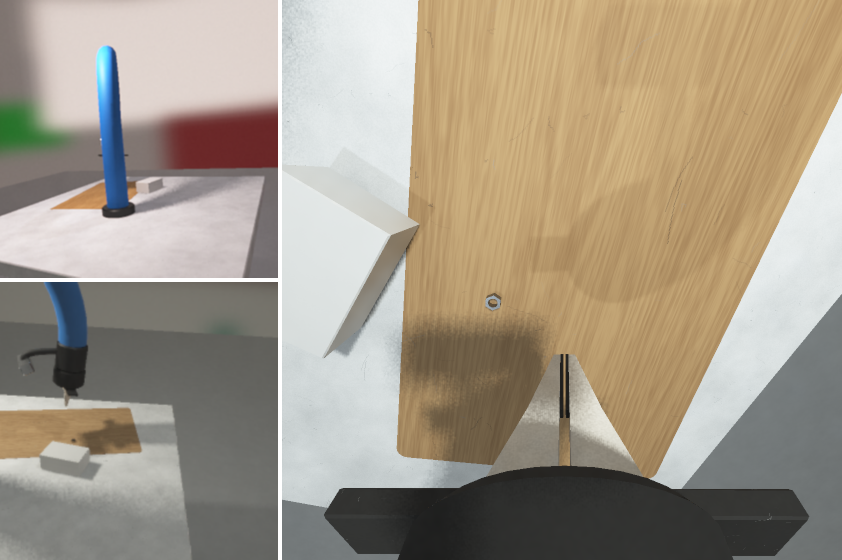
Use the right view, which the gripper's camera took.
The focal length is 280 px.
Of the two, the nut at pixel (491, 305) and the box at pixel (334, 255), the farther is the nut.
Looking through the camera, point (394, 364) is about 0.201 meters away.
The camera sees point (661, 321) at a depth of 0.205 meters.
Of the two, point (653, 113) and point (375, 453), the one nearest the camera is point (653, 113).
Along the camera's viewing axis, point (662, 65) is 0.149 meters out.
In this image, the depth of point (672, 223) is roughly 0.180 meters.
Measured from the camera, point (781, 184) is 0.176 meters away.
